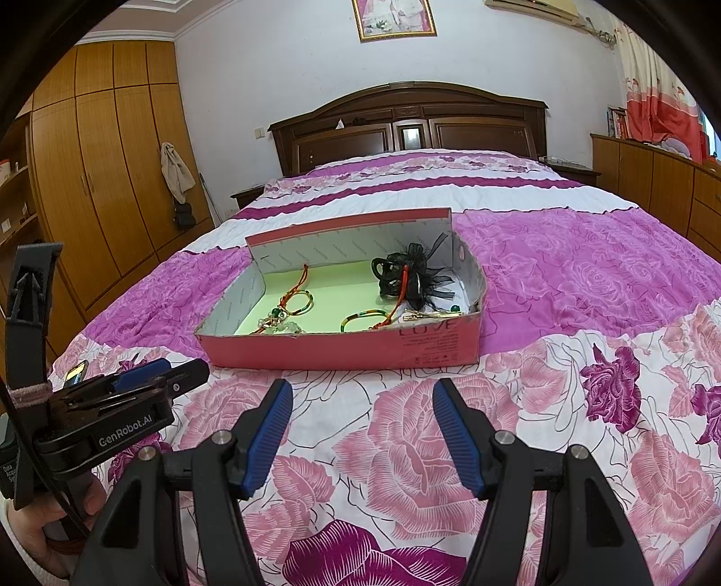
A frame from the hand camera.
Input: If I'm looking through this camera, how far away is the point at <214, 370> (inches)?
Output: 10.5in
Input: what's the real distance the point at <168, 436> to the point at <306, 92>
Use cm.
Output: 221.7cm
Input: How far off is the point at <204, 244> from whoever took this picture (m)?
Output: 0.754m
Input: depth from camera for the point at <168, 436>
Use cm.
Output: 19.7cm
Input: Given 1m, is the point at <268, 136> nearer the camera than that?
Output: No
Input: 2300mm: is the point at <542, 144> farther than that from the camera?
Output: No
